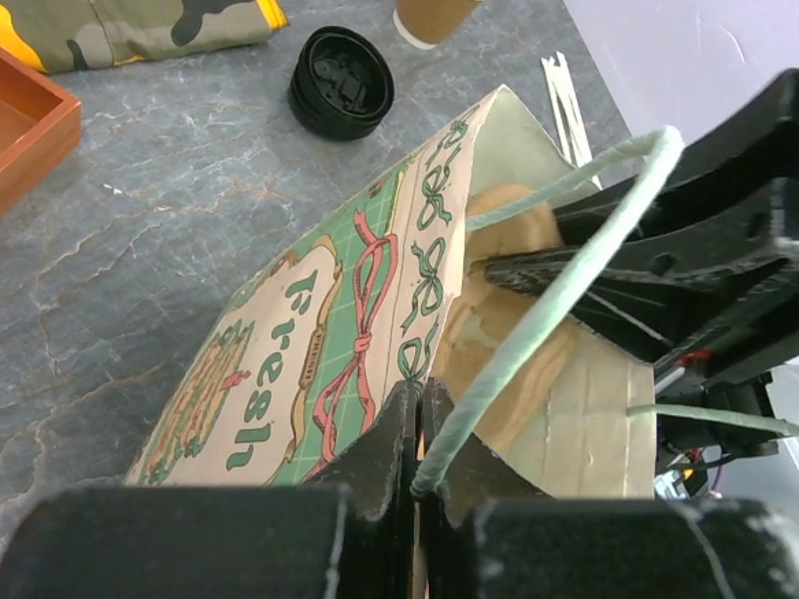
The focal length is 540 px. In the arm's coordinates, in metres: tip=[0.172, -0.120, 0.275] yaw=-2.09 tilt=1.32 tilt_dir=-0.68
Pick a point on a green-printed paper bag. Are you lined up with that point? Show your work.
Green-printed paper bag: at (299, 363)
Where the gripper would land, going straight down: (218, 483)
Gap right in the image ≈ -0.013 m (measured parallel to the ground, though from here the point appears right of the landing spot)
Gap up in the image ≈ 0.026 m
Image right, in the arm's axes = (cos(yaw), sin(yaw)) = (cos(-2.09), sin(-2.09)) = (-0.496, -0.868)
Image up, in the arm's axes = (-sin(yaw), cos(yaw)) = (0.868, -0.496)
Move = gap right × image right + gap up × image up = -0.013 × (-0.496, -0.868) + 0.026 × (0.868, -0.496) = (0.029, -0.002) m
Target = tip + move = (0.172, -0.120) + (0.029, -0.002) = (0.201, -0.122) m
Distance to move = √(0.029² + (-0.002)²) = 0.029 m
Lined up (within 0.02 m)? 0.029 ≥ 0.02, so no
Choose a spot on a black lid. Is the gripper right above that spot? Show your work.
Black lid: at (341, 92)
Where the gripper would land, going straight down: (218, 483)
Gap right in the image ≈ 0.052 m
Gap up in the image ≈ 0.340 m
Image right, in the arm's axes = (cos(yaw), sin(yaw)) = (cos(-2.09), sin(-2.09)) = (-0.496, -0.868)
Image up, in the arm's axes = (-sin(yaw), cos(yaw)) = (0.868, -0.496)
Move = gap right × image right + gap up × image up = 0.052 × (-0.496, -0.868) + 0.340 × (0.868, -0.496) = (0.269, -0.214) m
Target = tip + move = (0.172, -0.120) + (0.269, -0.214) = (0.441, -0.334) m
Distance to move = √(0.269² + (-0.214)²) = 0.344 m
Lined up (within 0.02 m)? 0.344 ≥ 0.02, so no
